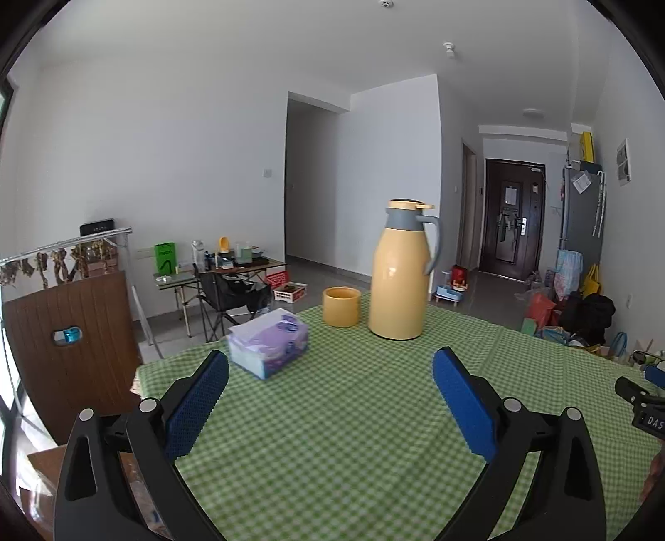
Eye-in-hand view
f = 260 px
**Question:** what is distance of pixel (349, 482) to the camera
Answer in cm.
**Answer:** I'd say 23.1 cm.

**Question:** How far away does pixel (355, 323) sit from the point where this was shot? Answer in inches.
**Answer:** 25.0 in from the camera.

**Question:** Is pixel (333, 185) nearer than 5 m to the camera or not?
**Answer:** Yes

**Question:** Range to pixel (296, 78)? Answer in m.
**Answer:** 2.481 m, roughly.

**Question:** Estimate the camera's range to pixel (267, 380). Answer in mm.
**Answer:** Roughly 418 mm.

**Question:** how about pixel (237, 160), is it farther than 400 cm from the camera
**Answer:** No

